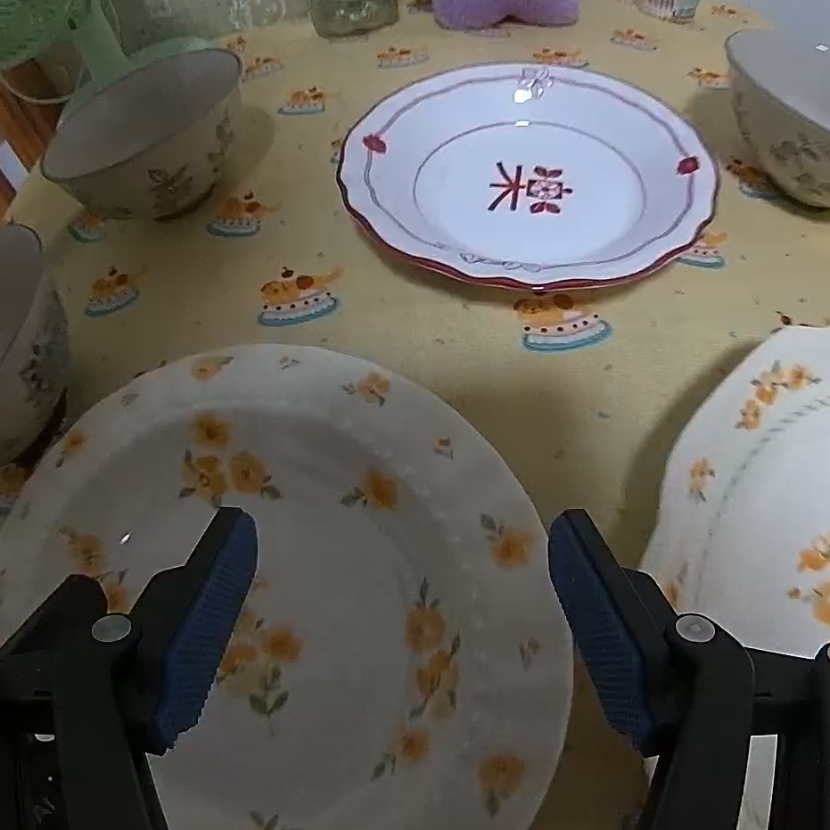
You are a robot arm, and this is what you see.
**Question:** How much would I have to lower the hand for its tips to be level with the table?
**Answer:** Approx. 5.2 centimeters

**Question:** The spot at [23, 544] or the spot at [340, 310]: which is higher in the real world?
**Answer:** The spot at [23, 544]

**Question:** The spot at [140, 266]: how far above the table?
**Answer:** Approx. 0.0 centimeters

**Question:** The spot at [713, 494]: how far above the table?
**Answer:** Approx. 2.3 centimeters

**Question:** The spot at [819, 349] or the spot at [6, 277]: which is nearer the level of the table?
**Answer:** The spot at [819, 349]

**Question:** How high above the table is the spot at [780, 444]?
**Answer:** Approx. 1.5 centimeters

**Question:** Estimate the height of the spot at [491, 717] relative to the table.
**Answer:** Approx. 3.2 centimeters

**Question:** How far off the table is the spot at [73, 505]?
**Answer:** Approx. 2.6 centimeters

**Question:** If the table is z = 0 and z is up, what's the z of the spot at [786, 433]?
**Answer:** Approx. 1.6 centimeters

